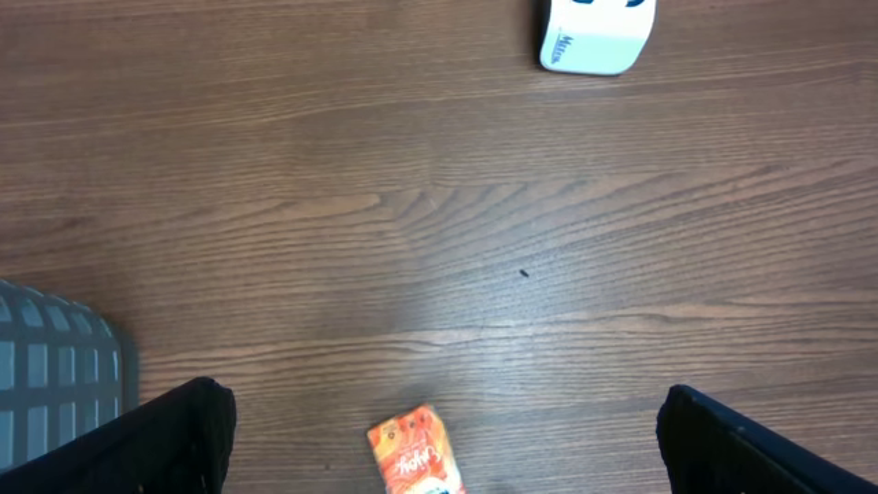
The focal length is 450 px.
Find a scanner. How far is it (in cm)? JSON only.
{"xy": [597, 33], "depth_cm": 38.3}
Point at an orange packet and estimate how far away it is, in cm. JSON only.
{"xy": [417, 453], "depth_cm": 32.0}
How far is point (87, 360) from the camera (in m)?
0.277
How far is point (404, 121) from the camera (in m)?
0.414
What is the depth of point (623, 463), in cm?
34.8
